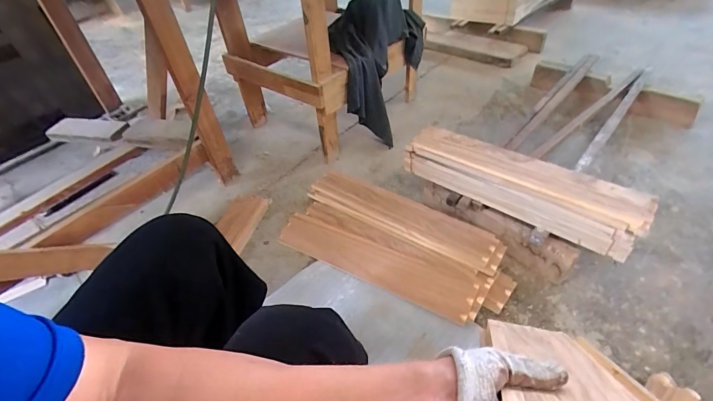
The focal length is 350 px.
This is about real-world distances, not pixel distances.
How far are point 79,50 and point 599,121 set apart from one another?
1.899m

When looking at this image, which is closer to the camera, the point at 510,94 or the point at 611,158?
the point at 611,158

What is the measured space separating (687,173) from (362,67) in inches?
41.44

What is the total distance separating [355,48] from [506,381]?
101.9 centimetres

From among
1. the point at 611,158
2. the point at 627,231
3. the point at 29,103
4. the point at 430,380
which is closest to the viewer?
the point at 430,380

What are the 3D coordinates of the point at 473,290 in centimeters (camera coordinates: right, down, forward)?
(26.4, 20.2, 79.4)

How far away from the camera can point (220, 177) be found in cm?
115.6

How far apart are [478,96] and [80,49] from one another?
60.38 inches

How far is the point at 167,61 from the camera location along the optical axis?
0.986 meters

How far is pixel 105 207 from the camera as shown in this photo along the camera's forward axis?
1.010 m

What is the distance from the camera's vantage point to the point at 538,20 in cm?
192.0

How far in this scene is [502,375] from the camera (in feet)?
0.863

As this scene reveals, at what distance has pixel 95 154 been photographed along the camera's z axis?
1.442 m

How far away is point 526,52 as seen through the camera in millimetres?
1802

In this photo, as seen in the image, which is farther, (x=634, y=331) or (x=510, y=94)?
(x=510, y=94)

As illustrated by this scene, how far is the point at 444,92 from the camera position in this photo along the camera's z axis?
143.7 cm

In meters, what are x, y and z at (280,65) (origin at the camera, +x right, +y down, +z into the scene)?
(-0.358, -0.637, 1.664)

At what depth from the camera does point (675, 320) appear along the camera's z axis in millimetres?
761

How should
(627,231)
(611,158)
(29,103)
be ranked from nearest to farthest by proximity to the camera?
1. (627,231)
2. (611,158)
3. (29,103)

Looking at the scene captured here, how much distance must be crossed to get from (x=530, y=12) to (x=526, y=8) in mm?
50

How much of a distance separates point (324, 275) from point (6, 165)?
1.257 m

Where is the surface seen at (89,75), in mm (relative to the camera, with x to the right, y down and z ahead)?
(-1024, -478, 1351)

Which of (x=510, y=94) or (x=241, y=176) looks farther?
(x=510, y=94)
